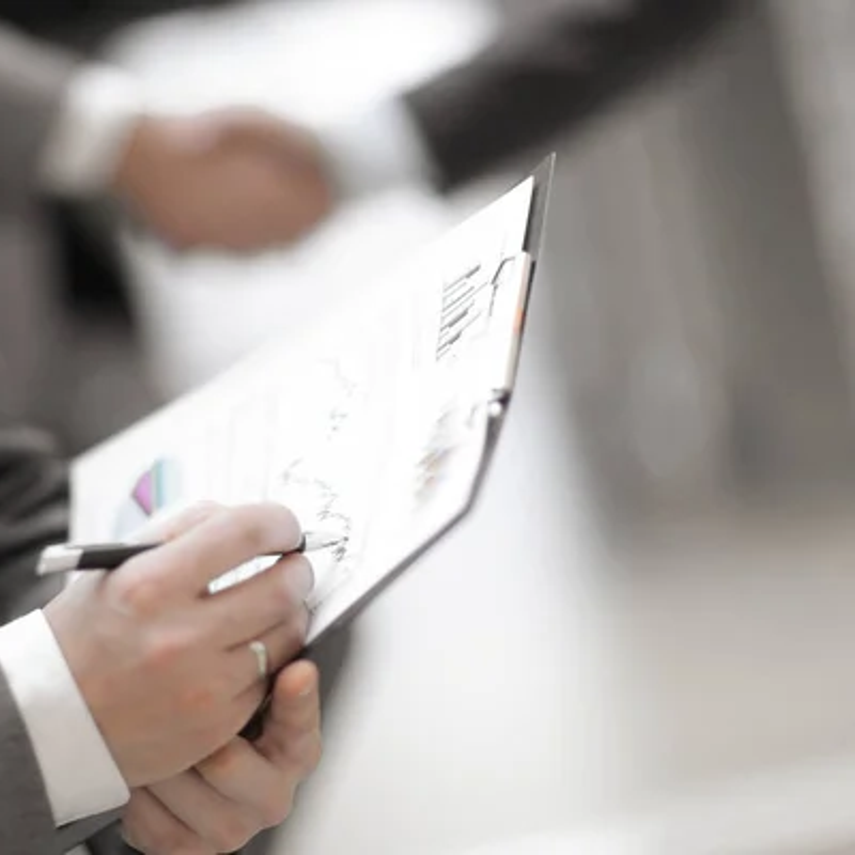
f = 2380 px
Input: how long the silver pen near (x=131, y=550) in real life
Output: Approximately 122 millimetres.
